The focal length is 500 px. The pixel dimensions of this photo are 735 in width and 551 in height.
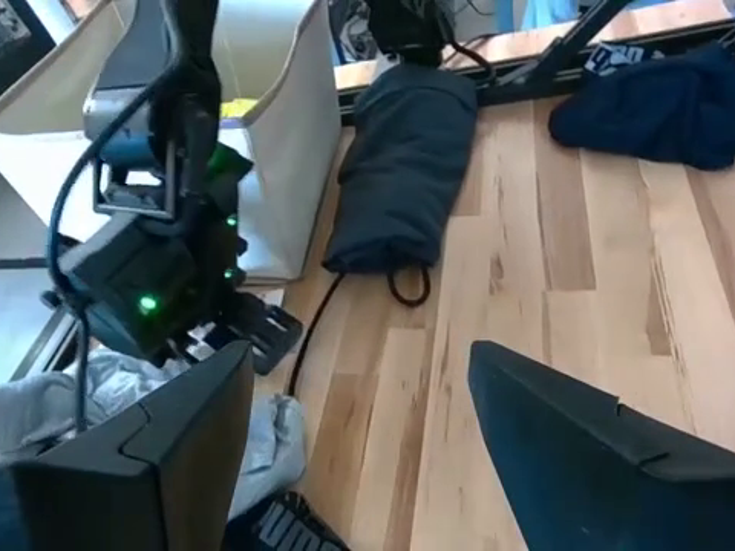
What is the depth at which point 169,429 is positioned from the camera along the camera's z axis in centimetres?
6.3

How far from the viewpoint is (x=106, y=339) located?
12.23 inches

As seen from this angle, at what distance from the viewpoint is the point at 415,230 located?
0.48m

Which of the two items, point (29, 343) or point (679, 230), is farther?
point (29, 343)

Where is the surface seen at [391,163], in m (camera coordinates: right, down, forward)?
(0.025, -0.123, 0.550)

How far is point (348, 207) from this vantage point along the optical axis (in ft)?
1.73

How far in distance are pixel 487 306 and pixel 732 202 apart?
24.0cm

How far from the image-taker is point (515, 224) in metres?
0.52

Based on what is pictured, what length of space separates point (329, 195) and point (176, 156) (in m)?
0.35

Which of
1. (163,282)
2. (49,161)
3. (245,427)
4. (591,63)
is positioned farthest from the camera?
(591,63)

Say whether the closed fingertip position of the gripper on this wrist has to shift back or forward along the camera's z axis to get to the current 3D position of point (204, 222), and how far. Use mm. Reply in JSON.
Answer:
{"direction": "forward", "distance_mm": 214}

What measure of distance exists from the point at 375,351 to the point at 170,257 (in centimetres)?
21.9

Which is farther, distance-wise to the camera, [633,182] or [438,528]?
[633,182]

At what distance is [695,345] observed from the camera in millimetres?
396

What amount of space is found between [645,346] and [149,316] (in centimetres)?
36.8

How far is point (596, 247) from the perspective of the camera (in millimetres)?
479

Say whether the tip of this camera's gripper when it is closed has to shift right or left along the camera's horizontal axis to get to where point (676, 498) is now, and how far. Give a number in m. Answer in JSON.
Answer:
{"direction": "right", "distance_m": 0.033}

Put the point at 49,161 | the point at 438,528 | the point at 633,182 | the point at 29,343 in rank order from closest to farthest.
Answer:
1. the point at 438,528
2. the point at 49,161
3. the point at 633,182
4. the point at 29,343

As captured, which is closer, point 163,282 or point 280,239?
point 163,282

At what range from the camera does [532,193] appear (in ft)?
1.79

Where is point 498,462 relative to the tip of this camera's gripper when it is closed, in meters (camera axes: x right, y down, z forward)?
(0.025, 0.016, -0.013)

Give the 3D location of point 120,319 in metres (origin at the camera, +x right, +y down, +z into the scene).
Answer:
(-0.147, 0.026, 0.281)

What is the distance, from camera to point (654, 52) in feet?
2.01

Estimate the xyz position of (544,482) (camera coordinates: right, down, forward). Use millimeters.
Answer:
(28, 33, 81)

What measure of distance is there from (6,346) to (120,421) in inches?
99.71

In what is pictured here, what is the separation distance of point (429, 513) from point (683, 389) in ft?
0.67

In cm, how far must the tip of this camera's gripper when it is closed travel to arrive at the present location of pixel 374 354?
35.2
